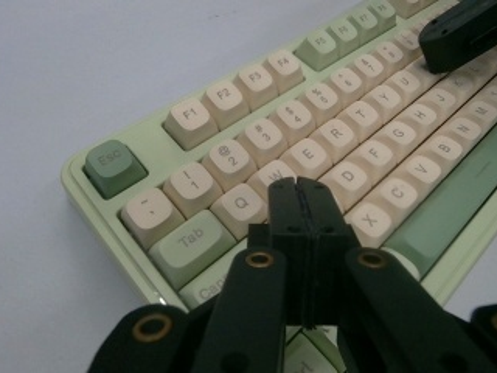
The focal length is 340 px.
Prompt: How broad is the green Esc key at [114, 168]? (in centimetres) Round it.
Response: 2 centimetres

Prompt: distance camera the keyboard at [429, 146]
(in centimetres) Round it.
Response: 16 centimetres

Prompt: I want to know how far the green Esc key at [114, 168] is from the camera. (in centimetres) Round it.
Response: 13 centimetres

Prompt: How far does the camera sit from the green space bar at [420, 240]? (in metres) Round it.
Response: 0.13 metres

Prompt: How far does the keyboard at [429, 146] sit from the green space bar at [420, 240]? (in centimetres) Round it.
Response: 5 centimetres

